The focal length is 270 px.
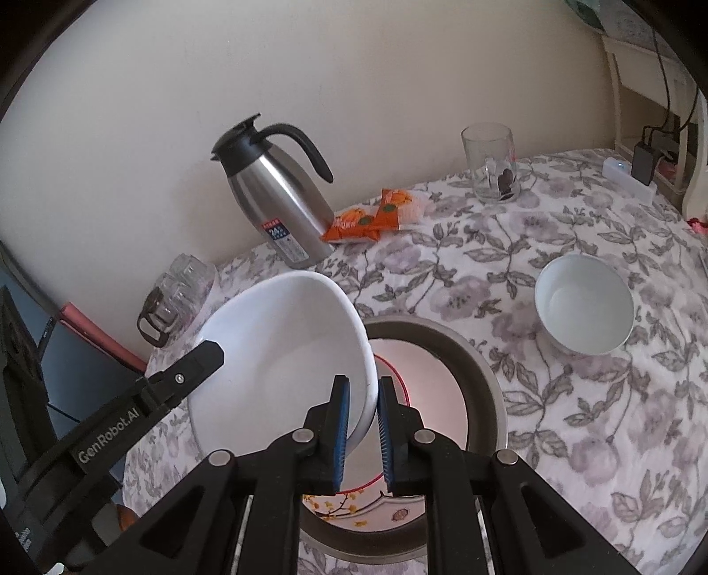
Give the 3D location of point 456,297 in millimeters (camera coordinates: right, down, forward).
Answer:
(120, -18, 317)

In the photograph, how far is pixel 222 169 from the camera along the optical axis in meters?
0.48

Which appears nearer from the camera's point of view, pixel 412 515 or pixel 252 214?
pixel 412 515

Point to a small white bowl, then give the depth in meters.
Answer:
[584,305], 0.217 meters

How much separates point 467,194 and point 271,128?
1.097ft

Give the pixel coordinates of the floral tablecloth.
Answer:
[598, 420]

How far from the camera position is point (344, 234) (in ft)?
1.43

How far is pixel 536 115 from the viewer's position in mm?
349

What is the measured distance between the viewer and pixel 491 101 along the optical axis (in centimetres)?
35.2

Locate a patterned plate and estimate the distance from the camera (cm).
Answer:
[367, 509], 18.9 cm

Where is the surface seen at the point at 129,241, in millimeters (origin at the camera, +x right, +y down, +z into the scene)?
(-714, -220, 601)

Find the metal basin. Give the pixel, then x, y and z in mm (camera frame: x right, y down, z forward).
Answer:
[482, 376], at (98, 51, 196)

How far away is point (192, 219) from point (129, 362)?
1222 mm

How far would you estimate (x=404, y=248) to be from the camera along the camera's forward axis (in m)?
0.40

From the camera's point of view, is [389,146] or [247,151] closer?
[247,151]

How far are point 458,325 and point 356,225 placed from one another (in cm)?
23.5

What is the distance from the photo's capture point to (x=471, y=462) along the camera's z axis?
0.07m

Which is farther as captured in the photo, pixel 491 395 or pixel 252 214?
pixel 252 214

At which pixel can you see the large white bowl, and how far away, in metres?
(283, 354), 0.172 metres

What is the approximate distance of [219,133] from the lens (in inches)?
16.34

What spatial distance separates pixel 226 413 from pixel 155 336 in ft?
2.01

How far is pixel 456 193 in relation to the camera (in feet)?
1.39
